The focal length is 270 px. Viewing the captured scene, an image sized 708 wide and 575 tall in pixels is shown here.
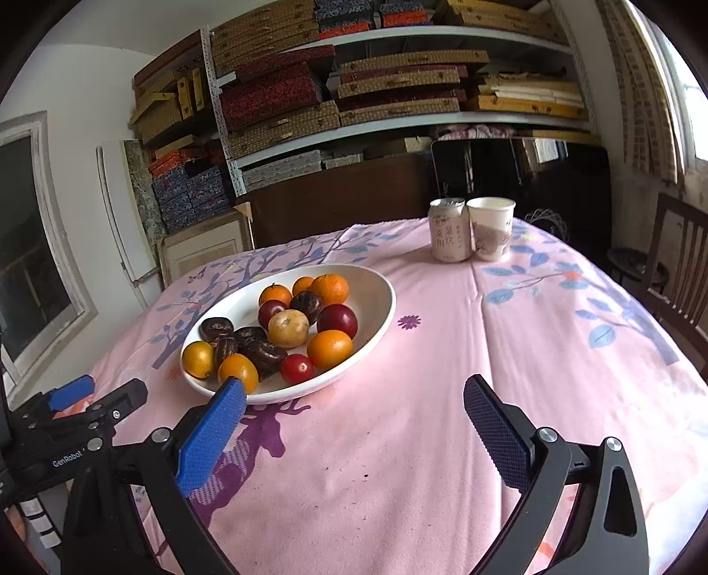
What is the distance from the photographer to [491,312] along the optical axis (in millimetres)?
272

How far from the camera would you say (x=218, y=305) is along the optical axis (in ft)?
1.167

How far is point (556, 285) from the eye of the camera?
26.6cm

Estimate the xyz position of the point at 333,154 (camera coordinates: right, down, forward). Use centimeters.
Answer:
(-10.7, -71.4, 118.5)

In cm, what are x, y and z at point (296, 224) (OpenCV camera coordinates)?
(-27.7, -35.8, 121.2)

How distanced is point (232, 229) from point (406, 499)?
1.312m

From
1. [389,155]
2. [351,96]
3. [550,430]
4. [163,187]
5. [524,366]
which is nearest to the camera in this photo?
[550,430]

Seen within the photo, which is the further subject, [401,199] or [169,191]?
[169,191]

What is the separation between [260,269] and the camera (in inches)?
21.29

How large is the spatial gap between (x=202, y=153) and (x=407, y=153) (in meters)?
1.259

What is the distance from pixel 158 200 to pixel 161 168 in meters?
0.197

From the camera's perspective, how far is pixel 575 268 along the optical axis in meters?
0.276

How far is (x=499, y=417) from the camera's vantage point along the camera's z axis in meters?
0.078

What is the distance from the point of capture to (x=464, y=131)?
100.1cm

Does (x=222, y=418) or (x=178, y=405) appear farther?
(x=178, y=405)

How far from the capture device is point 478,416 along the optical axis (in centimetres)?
9.5

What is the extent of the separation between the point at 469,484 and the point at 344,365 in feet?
0.419
